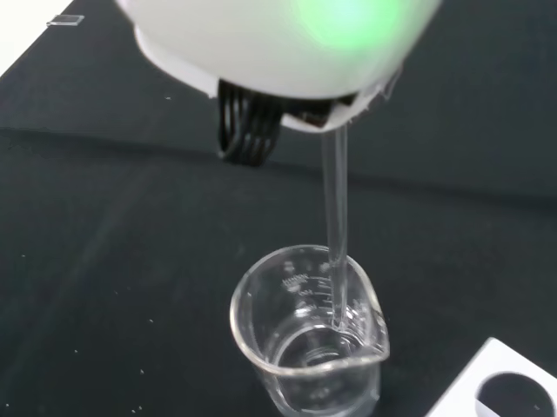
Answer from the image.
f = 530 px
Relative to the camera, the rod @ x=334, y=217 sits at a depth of 0.391 m.
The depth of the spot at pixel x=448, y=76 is 0.466 m.
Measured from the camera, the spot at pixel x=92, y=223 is 0.432 m away.
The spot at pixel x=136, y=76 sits 0.548 m from the camera.
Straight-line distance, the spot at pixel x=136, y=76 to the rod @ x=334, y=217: 0.283 m.
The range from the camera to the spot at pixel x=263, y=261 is 0.262 m.
